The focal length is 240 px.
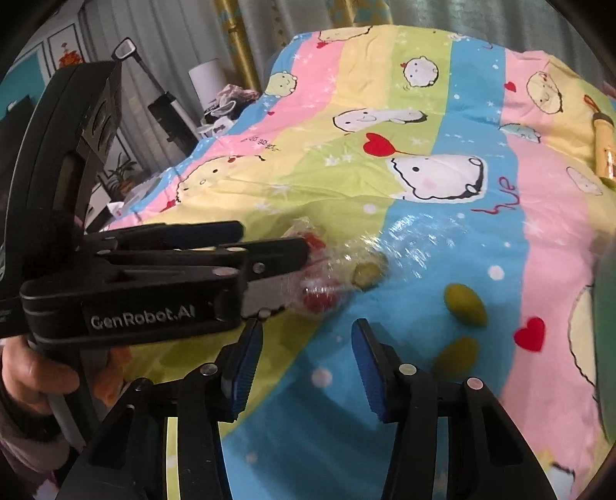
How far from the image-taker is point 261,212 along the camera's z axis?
8.96 inches

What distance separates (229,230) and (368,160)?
0.16m

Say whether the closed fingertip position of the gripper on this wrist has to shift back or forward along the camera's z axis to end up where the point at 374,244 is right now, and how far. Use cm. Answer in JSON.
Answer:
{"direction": "forward", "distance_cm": 4.0}

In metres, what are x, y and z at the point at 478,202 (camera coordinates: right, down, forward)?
(0.161, -0.057, 0.174)

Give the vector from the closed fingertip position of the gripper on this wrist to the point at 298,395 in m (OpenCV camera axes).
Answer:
(-0.005, 0.035, -0.016)

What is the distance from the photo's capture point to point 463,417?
0.05 m

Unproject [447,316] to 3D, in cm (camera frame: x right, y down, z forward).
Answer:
(8.4, 3.2, 12.1)

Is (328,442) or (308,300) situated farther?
(308,300)

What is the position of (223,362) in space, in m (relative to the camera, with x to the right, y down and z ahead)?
(-0.031, 0.037, 0.079)

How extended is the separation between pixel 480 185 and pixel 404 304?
16.8 centimetres

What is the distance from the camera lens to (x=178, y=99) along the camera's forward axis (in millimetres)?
1064

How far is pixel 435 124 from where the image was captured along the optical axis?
0.29 m

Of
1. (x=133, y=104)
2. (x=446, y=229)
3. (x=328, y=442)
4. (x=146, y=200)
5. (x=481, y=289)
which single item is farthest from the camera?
(x=133, y=104)

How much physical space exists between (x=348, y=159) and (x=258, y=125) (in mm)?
292

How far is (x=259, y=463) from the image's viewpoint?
0.09 metres

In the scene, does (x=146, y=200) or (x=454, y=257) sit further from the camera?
(x=146, y=200)

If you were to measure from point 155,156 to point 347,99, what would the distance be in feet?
6.23

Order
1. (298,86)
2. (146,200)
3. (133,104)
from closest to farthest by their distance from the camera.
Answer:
1. (146,200)
2. (298,86)
3. (133,104)

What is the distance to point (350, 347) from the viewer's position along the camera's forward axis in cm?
12.7

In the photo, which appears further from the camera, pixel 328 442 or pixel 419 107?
pixel 419 107

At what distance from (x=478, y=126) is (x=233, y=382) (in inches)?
19.39

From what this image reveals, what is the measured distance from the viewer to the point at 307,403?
0.359ft

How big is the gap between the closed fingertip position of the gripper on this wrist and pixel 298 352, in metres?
0.02

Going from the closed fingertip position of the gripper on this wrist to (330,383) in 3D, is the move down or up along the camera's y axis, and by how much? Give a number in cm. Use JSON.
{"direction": "down", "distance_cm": 2.8}

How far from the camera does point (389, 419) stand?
0.206 ft

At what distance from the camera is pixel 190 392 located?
0.199 ft

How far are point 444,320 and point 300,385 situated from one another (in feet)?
0.30
